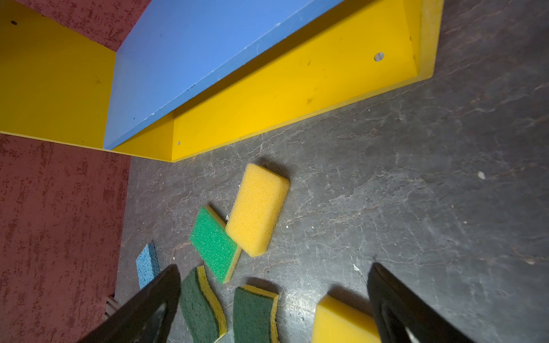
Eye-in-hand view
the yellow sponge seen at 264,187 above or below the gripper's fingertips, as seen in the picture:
above
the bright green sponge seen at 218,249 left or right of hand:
left
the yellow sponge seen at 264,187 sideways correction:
left: 12 mm
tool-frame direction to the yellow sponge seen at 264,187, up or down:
down
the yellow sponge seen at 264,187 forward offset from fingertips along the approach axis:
170 mm
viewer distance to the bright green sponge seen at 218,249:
319 mm
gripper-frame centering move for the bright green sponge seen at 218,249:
left: 89 mm; down: 167 mm
